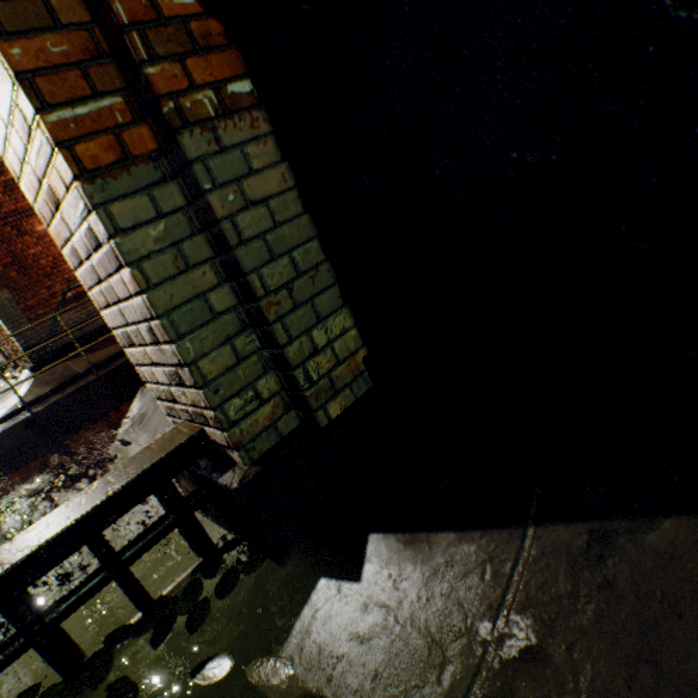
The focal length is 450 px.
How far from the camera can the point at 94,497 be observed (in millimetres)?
1560

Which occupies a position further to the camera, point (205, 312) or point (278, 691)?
point (205, 312)

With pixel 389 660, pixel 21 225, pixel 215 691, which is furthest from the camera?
pixel 21 225

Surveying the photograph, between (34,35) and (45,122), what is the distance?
0.77 feet

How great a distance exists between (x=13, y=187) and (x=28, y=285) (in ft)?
6.69

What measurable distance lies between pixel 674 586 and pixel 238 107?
1.76 meters

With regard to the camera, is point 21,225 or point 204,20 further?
point 21,225

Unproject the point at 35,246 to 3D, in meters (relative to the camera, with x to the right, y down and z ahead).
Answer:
(-6.79, -2.20, 9.41)

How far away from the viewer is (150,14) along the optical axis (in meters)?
1.34

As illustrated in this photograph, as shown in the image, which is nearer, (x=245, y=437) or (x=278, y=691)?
(x=278, y=691)

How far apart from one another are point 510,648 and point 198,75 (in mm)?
1827

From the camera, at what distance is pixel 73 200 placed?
1.44m

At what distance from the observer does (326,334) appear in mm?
1738

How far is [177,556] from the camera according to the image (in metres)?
2.04

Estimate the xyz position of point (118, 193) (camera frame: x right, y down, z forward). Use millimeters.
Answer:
(-728, -487, 1403)

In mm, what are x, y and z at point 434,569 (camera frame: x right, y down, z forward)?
(251, 657, 1311)

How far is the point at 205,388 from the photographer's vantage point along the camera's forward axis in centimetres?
157

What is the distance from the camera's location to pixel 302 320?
167cm

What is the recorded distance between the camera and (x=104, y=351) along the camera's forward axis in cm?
958

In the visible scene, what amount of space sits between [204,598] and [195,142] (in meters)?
1.57

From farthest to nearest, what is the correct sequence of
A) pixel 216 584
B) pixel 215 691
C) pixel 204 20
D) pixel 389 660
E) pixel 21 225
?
pixel 21 225
pixel 216 584
pixel 204 20
pixel 215 691
pixel 389 660

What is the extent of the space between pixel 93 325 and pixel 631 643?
1131 cm

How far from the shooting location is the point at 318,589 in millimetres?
1497
